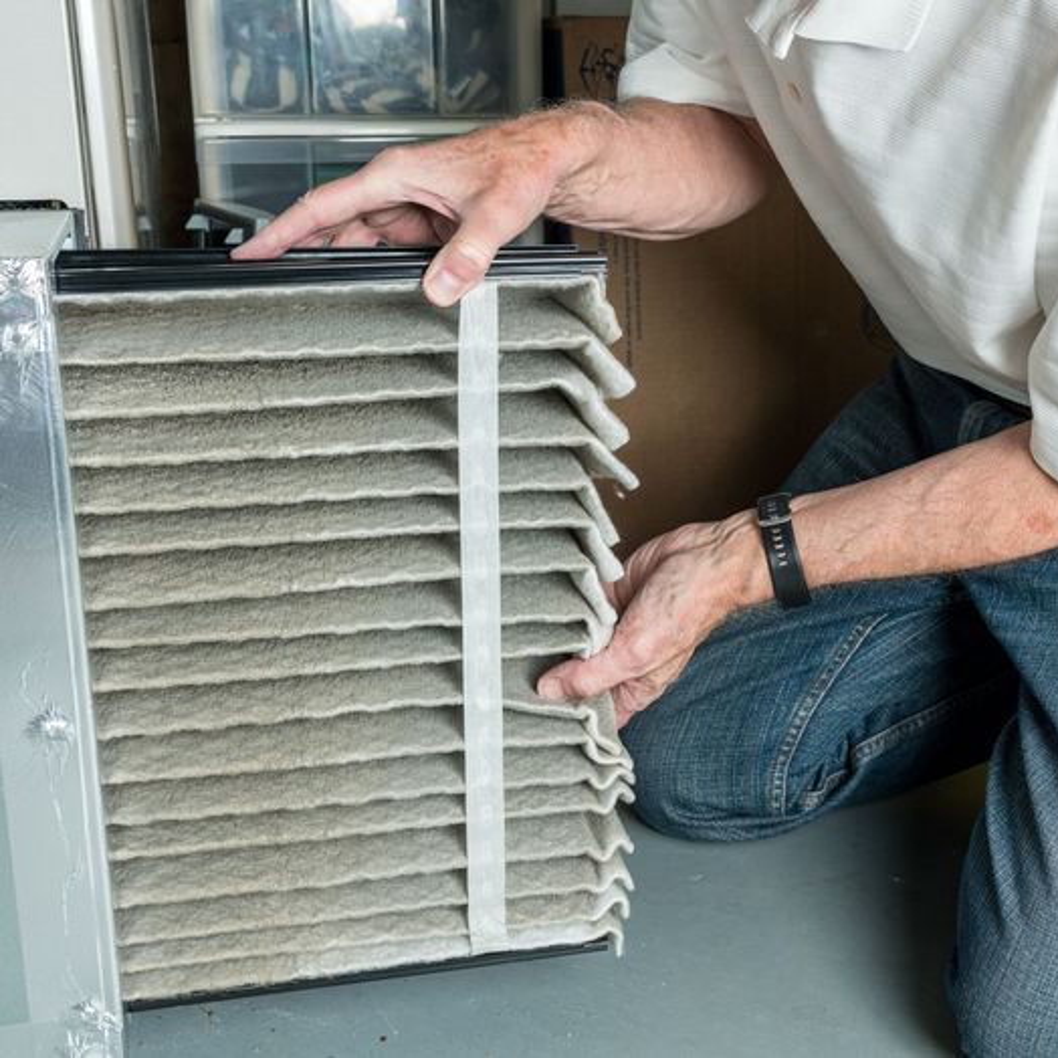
Q: At what distance from the camera does the pleated air filter seen at (346, 620) appear? In feet, please.
A: 4.7
Q: Give me the range from the camera to the black filter frame seen at (303, 275). In feet, please.
A: 4.5
Q: Distance of pixel (31, 431) from the lens? In feet, please.
A: 4.2
Q: I need to know which is nearer the camera, pixel (215, 800) or pixel (756, 758).
A: pixel (215, 800)
Q: how far away is pixel (941, 150) from the camera in this shot
In feet, please.
A: 5.2
Q: how far is pixel (941, 150) from the pleated air filter seen at (346, 620) in real life
In feet, please.
A: 1.5
